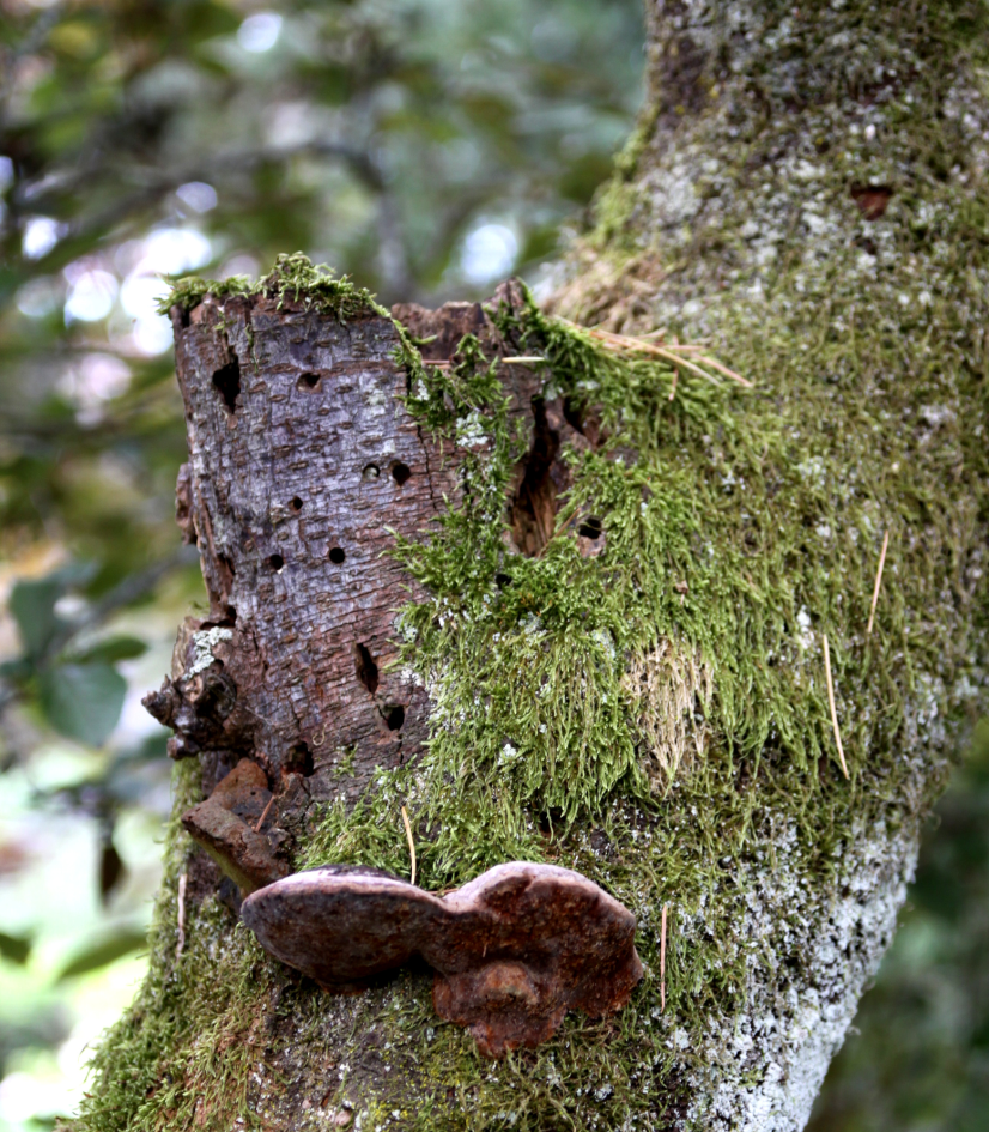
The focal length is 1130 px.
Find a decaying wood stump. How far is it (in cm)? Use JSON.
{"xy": [319, 533], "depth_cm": 38.3}
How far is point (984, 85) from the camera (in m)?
0.481
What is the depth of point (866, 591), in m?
0.412
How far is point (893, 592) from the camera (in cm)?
41.6
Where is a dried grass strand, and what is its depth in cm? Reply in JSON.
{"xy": [832, 706], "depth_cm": 39.4}
